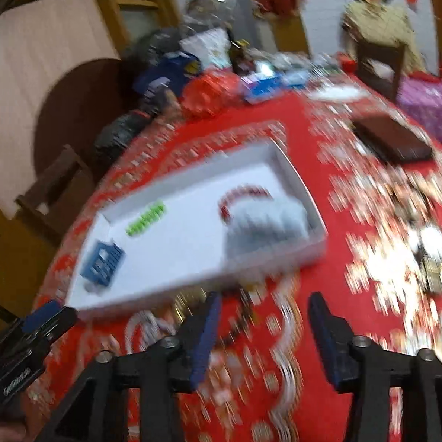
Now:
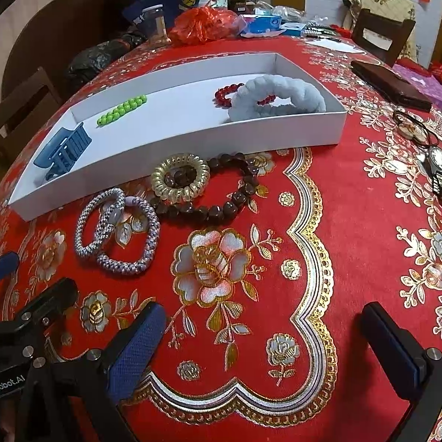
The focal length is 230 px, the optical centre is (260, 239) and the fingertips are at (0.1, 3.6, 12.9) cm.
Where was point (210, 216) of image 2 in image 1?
[217, 345]
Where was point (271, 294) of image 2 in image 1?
[257, 399]
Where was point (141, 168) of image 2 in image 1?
[167, 296]
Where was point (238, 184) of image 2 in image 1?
[238, 313]
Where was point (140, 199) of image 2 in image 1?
[168, 325]
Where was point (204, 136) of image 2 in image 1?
[209, 275]
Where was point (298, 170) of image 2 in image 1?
[285, 294]
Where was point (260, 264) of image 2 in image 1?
[251, 379]
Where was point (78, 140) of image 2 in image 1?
[111, 252]
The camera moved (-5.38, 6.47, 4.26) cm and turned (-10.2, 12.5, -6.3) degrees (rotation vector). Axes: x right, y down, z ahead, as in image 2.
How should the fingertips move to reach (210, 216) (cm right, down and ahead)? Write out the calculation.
In image 1: (217, 345)
Lens distortion: too large to triangulate
Depth ≈ 13.6 cm
Right of the camera = (x − centre x) × depth ÷ focal length = (210 − 260) × 13.6 ÷ 230 = -3.0 cm
Down from the camera = (y − centre y) × depth ÷ focal length = (216 − 239) × 13.6 ÷ 230 = -1.4 cm
Offset = (right, down, depth) − fingertips = (-3.0, -1.4, 13.6) − (0.1, 3.6, 12.9) = (-3.1, -5.0, 0.7) cm
Between the fingers? no
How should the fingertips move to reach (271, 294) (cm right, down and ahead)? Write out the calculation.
In image 1: (257, 399)
Lens distortion: noticeable, but triangulation still works here
With the camera's turn undone = (257, 399) rotated by (10.2, -12.5, 6.3) degrees = (194, 345)
Shift in x = 194 − 271 = -77 px
Pixels from centre = 194 − 260 = -66 px
Depth = (focal length × move right − pixels from centre × move ahead) ÷ shift = (230 × (-5.38) − (-66) × 4.26) ÷ (-77) = (-1237.4 − (-281.16)) ÷ (-77) = -956.24 ÷ (-77) = 12.4 cm
Right of the camera = (x − centre x) × depth ÷ focal length = (271 − 260) × 12.4 ÷ 230 = 0.6 cm
Down from the camera = (y − centre y) × depth ÷ focal length = (294 − 239) × 12.4 ÷ 230 = 3.0 cm
Offset = (right, down, depth) − fingertips = (0.6, 3.0, 12.4) − (0.1, 3.6, 12.9) = (0.5, -0.6, -0.5) cm
Between the fingers? yes
